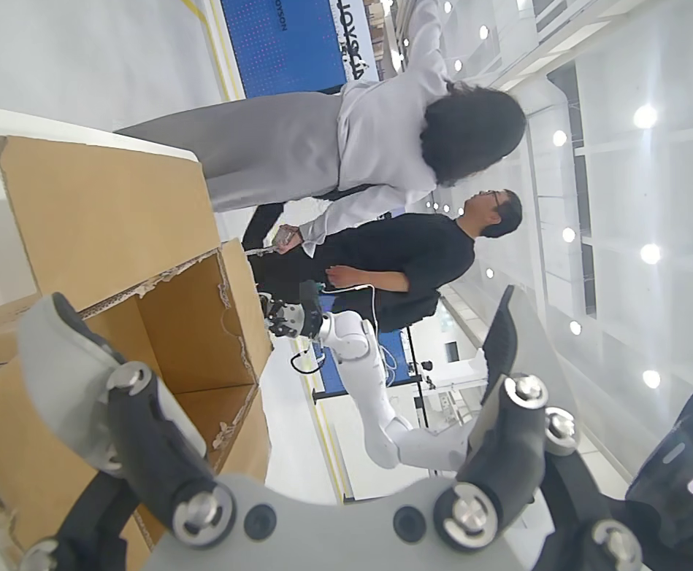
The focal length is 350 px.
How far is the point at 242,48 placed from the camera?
283.9 cm

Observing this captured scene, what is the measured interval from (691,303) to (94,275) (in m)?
4.421

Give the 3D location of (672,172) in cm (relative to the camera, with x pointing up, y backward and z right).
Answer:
(101.3, -301.6, 293.6)

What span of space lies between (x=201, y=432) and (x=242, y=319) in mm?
166

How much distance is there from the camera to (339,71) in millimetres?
2850

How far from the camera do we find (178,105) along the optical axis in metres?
2.022

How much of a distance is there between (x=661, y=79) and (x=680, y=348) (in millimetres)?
2506

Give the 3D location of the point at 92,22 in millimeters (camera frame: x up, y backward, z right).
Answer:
(1138, -1369, -1097)

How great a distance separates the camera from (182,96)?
82.53 inches

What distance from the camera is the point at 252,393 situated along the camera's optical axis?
0.534 meters

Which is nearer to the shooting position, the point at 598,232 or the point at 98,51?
the point at 98,51

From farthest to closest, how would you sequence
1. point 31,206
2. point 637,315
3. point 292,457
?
point 637,315 → point 292,457 → point 31,206

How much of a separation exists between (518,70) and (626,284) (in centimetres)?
282.7

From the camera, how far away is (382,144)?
108.2 centimetres

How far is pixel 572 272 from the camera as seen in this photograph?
15.247ft

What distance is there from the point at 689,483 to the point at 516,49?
5300mm

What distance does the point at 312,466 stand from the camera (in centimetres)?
338.2

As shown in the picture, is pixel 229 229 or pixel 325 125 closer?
pixel 325 125

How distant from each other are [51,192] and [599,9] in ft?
14.297

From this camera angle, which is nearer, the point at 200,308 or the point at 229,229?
the point at 200,308

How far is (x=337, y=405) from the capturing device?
372.7 centimetres

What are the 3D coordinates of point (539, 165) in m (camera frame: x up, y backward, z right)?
(1.645, -4.761, 2.654)

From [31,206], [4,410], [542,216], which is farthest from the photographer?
[542,216]
